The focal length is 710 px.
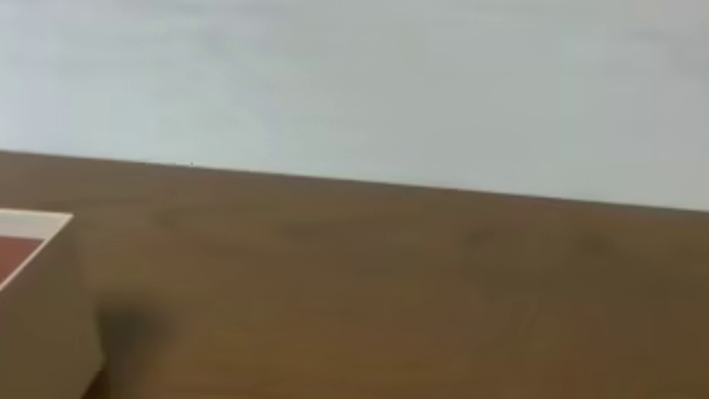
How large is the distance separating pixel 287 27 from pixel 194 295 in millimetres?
242

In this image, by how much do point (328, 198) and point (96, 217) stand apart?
0.18m

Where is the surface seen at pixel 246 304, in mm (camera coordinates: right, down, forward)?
(-68, 68, 452)

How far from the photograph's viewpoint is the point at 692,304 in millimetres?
450

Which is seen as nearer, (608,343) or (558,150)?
(608,343)

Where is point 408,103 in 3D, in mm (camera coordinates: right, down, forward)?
(47, -79, 593)

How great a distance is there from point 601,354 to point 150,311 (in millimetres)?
277

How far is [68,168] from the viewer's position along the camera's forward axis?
651 millimetres

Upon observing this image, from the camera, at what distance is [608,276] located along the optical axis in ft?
1.59

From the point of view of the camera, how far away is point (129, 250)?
514 millimetres

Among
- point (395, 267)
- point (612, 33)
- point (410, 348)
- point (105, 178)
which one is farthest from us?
point (105, 178)

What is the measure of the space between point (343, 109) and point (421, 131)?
68mm

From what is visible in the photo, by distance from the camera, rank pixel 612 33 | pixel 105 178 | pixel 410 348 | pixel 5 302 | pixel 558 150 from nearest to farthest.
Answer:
pixel 5 302 → pixel 410 348 → pixel 612 33 → pixel 558 150 → pixel 105 178

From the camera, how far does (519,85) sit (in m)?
0.57

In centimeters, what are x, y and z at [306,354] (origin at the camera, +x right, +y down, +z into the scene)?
(-2.7, 9.0, 40.3)

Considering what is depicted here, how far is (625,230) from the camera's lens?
1.799ft

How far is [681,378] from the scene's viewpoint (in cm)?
37.8

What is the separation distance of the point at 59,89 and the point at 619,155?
0.49m

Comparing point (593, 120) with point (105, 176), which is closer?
point (593, 120)

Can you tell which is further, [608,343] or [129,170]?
[129,170]

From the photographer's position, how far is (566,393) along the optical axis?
368mm

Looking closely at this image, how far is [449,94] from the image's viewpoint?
58.4 cm

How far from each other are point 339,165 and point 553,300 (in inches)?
9.74
